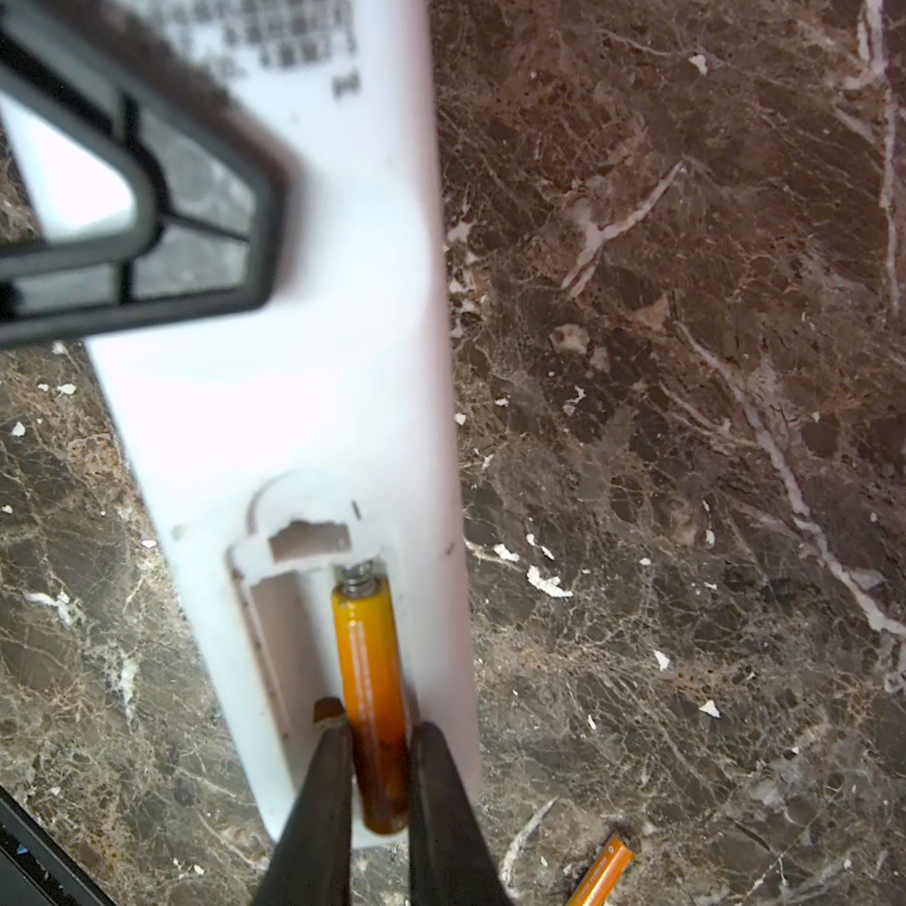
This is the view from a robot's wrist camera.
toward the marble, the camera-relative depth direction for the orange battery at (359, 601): farther
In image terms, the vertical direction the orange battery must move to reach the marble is up.
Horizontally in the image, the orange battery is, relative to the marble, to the left.
